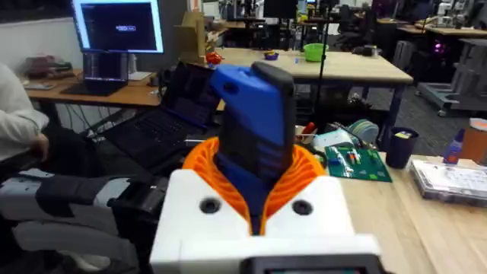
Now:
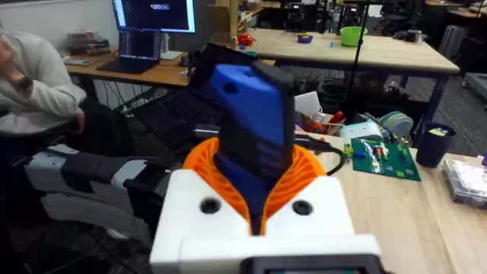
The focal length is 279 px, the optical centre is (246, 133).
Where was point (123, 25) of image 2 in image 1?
[87, 47]
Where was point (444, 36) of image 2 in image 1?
[396, 50]
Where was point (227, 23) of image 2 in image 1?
[194, 42]
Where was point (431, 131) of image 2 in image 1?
[396, 134]
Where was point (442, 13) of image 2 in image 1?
[392, 30]
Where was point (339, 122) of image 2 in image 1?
[312, 132]
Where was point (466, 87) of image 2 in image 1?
[420, 95]
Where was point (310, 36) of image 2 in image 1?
[276, 54]
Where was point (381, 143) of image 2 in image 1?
[353, 149]
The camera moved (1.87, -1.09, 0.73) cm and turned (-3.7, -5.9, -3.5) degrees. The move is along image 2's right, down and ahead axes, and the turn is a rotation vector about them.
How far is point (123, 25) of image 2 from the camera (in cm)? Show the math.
Match in image 1: (87, 47)
Lens distortion: small
Without the rotation = (87, 47) rotated by (3.7, 5.9, 3.5) degrees = (126, 23)
Disparity in x = 126 − 123 = 3 px, too small to triangulate
Depth ≈ 189.7 cm
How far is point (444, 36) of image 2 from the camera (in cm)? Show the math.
Match in image 1: (396, 50)
Lens distortion: small
Without the rotation = (396, 50) rotated by (3.7, 5.9, 3.5) degrees = (445, 35)
Disparity in x = 445 − 444 = 1 px, too small to triangulate
Depth ≈ 397.4 cm
